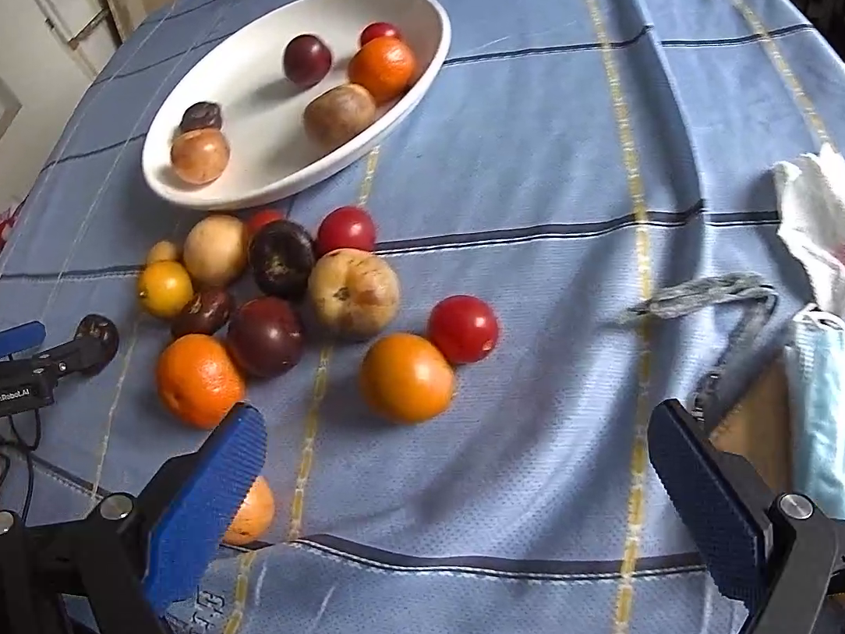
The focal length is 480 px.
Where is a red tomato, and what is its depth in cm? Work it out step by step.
Position in the image: (462, 329)
Opposite edges: (440, 302), (487, 354)
Apparent size = √((487 − 440)² + (354 − 302)²) = 70 px
Physical size ≈ 3.0 cm
Distance = focal length × physical size ÷ apparent size = 480 × 3.0 ÷ 70 = 20.6 cm
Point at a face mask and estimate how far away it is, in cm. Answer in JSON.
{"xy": [830, 420], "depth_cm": 12.8}
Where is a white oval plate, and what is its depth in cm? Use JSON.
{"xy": [276, 160], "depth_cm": 30.6}
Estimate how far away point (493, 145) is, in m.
0.280
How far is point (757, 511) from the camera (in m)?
0.062
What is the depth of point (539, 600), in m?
0.151
